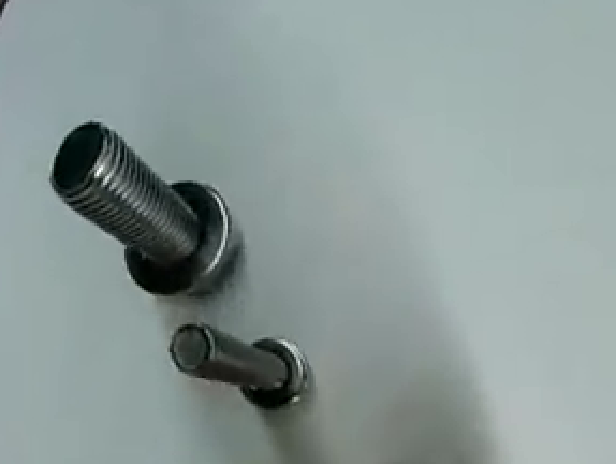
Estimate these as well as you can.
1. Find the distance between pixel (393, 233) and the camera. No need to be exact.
Roughly 0.14m from the viewpoint.
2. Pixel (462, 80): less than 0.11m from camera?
No
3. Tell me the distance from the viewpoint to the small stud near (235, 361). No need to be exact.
Approximately 0.09m.
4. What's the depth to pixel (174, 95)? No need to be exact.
That's 0.19m.
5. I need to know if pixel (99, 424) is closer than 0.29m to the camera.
Yes
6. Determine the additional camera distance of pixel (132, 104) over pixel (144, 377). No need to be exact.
0.05m.
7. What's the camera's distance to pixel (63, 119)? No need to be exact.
0.20m.
